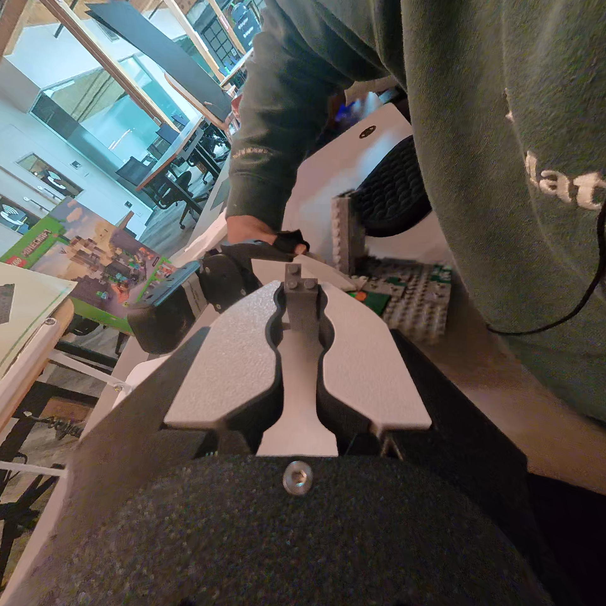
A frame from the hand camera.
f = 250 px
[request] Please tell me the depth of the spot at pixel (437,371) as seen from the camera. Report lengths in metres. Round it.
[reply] 0.08
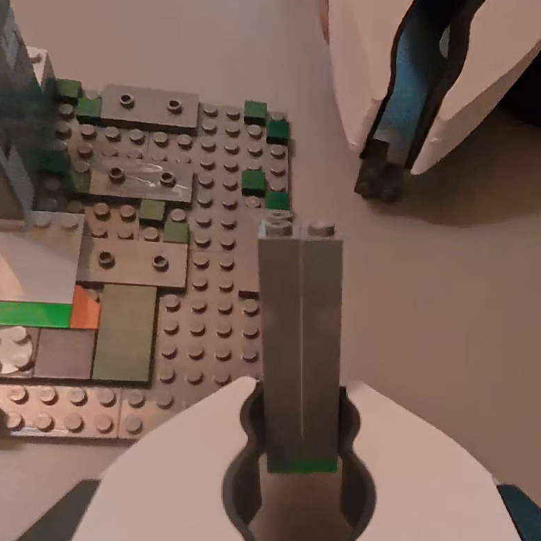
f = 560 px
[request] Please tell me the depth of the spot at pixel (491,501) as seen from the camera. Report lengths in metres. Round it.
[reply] 0.08
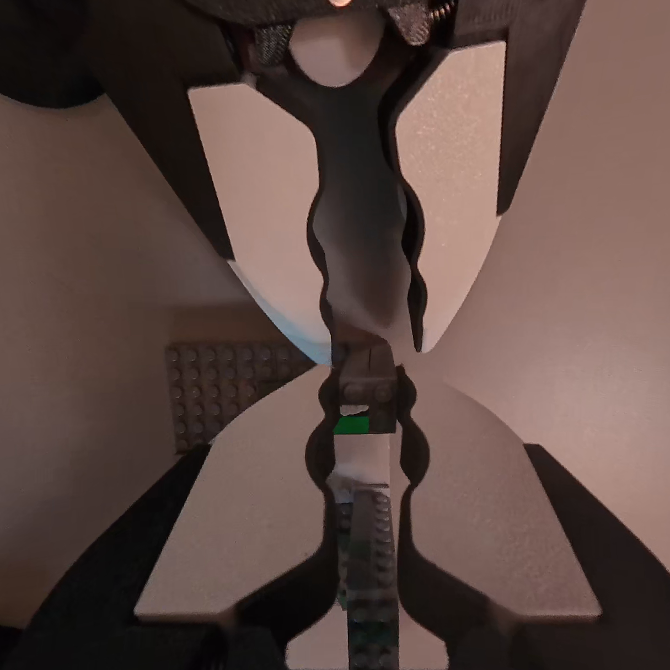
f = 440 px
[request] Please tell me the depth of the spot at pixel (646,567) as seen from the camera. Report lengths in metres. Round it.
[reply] 0.06
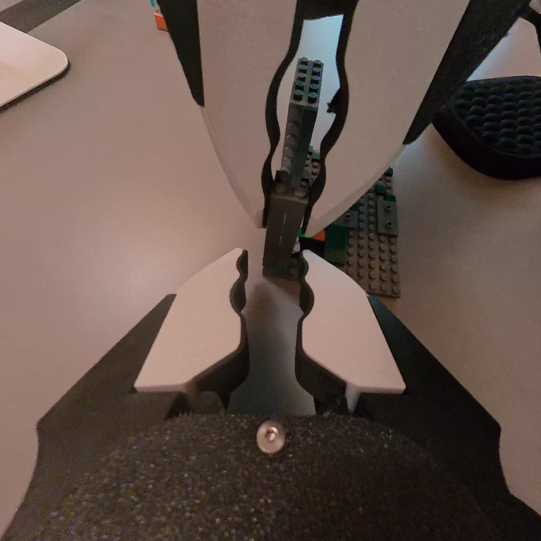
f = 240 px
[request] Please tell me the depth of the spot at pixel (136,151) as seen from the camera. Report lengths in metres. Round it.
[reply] 0.20
